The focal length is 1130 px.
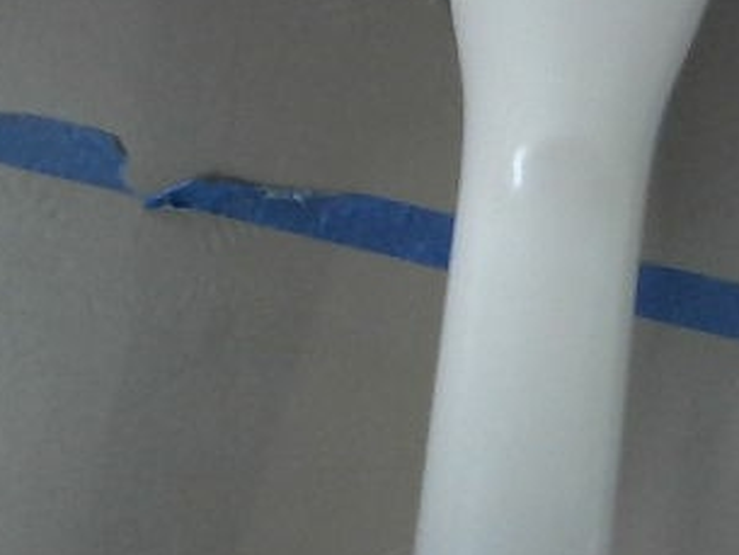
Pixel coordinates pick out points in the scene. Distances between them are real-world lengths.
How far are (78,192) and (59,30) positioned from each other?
0.028 meters

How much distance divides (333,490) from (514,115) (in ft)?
0.310

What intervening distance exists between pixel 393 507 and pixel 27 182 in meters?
0.088

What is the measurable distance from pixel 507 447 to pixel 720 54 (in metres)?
0.090

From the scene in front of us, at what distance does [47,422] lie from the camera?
20.6 centimetres

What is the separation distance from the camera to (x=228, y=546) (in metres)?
0.210

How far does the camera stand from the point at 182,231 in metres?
0.198

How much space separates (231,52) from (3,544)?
10.1 centimetres

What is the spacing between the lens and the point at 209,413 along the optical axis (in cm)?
20.5

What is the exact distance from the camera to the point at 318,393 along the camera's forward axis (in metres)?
0.203

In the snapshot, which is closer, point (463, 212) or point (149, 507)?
point (463, 212)

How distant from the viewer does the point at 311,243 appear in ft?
0.647

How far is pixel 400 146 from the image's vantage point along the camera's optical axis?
0.193 meters

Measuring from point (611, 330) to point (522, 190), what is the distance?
20 mm

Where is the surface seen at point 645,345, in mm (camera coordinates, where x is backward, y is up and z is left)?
(-198, -12, -49)

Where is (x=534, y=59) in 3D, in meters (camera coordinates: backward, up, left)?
(-0.136, 0.026, -0.020)

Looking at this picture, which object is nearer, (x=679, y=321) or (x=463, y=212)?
(x=463, y=212)

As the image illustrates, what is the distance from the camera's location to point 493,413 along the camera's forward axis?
13.3 cm

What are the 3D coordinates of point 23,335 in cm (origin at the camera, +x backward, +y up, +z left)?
(-20.3, -1.0, 6.2)

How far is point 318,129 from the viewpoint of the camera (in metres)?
0.193

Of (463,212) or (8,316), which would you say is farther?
(8,316)
